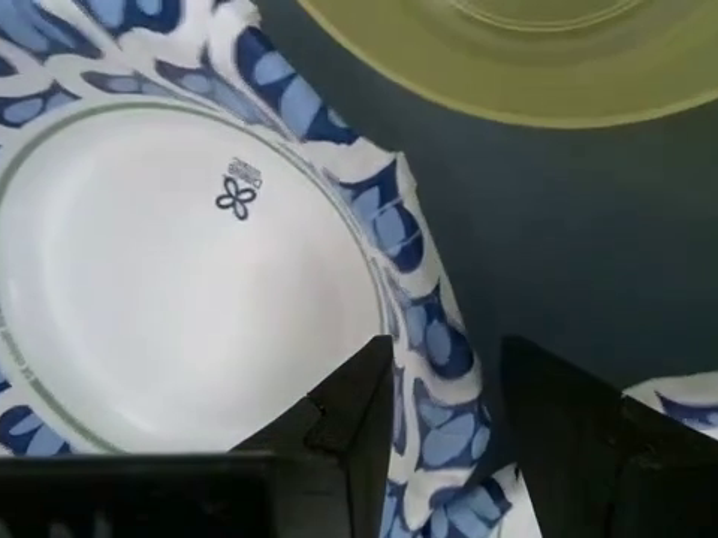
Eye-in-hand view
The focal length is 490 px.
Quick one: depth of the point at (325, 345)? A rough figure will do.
14 cm.
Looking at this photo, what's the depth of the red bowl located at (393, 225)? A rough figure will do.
Can't see any red bowl.
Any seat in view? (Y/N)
N.
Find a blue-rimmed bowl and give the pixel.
(160, 284)
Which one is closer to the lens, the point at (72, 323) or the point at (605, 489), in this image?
The point at (605, 489).
